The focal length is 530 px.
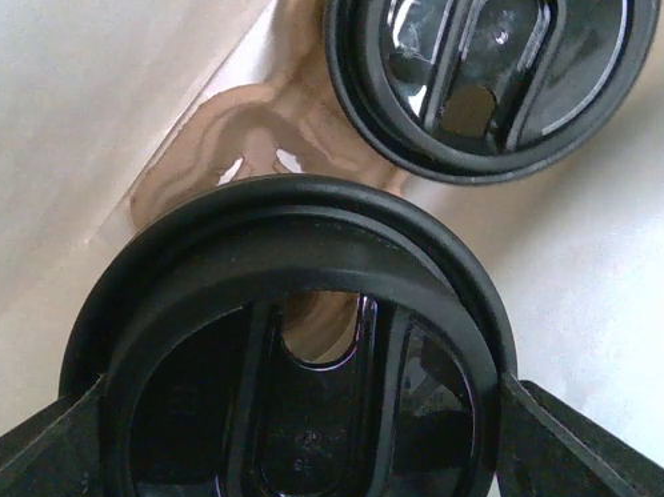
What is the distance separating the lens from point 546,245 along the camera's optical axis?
246mm

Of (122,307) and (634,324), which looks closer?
(122,307)

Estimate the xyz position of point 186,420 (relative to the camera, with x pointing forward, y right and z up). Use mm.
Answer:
(86, -24, -28)

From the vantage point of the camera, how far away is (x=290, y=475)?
0.092 meters

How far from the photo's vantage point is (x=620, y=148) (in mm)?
236

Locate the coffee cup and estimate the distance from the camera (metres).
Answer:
[298, 357], 0.092 metres

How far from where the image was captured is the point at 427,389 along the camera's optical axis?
0.305ft

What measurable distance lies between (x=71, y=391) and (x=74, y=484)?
3.5cm

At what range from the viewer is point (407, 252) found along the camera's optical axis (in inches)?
3.83

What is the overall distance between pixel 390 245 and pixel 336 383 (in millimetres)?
26

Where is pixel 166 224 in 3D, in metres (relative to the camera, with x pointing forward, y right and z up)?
(0.091, -0.029, 0.004)

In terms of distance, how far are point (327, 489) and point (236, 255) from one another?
4.4 cm

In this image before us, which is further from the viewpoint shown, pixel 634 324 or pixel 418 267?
pixel 634 324

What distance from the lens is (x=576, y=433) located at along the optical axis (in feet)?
0.243

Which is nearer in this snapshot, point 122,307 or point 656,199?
point 122,307

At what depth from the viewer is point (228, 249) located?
8.7cm

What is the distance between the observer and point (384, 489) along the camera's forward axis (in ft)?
0.301

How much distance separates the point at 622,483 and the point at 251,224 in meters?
0.065
